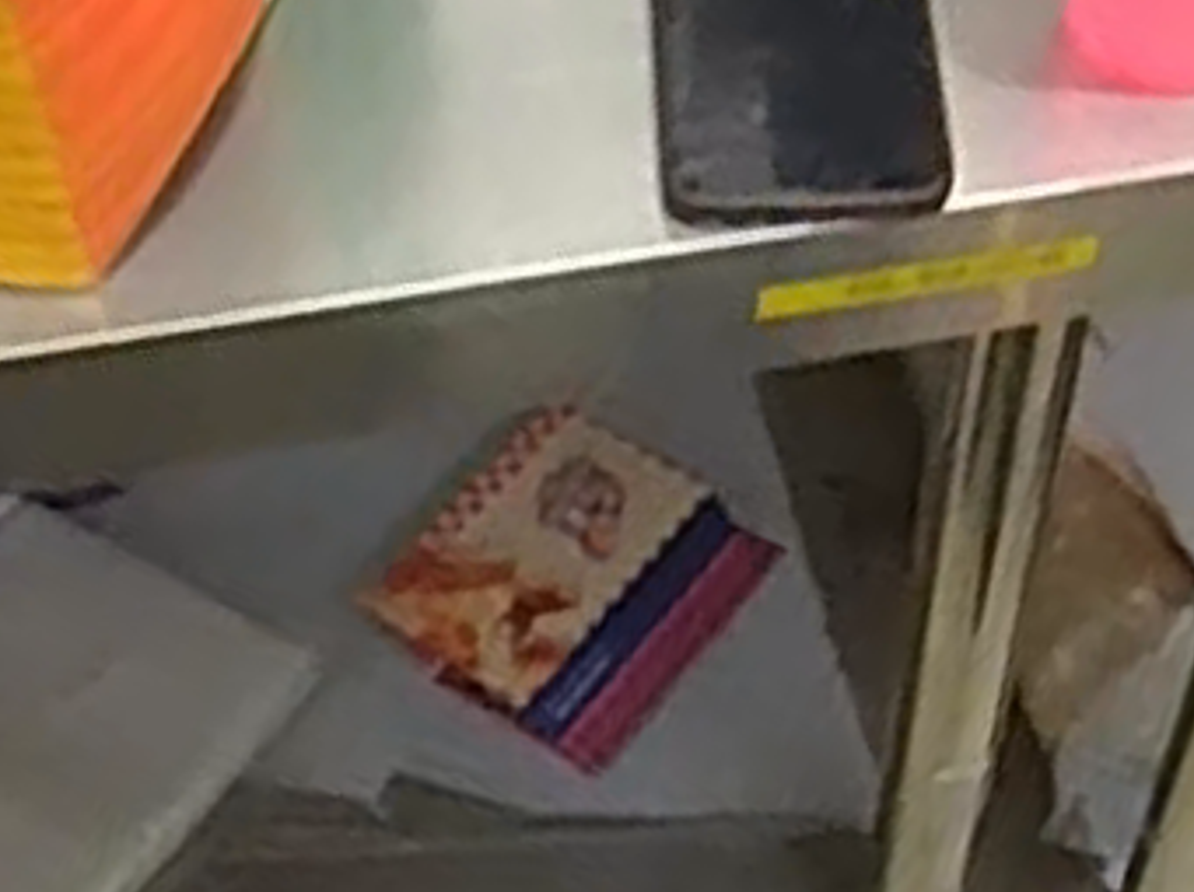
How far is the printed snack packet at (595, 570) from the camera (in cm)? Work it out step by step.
Endpoints: (678, 463), (469, 708)
Physical span ~ 17.3 cm
Span in the image = sqrt((678 - 469)**2 + (708 - 463)**2) = 322 px
Focal length ~ 2380 px
Depth = focal length * physical span / span in the image = 2380 * 17.3 / 322 = 127.9 cm
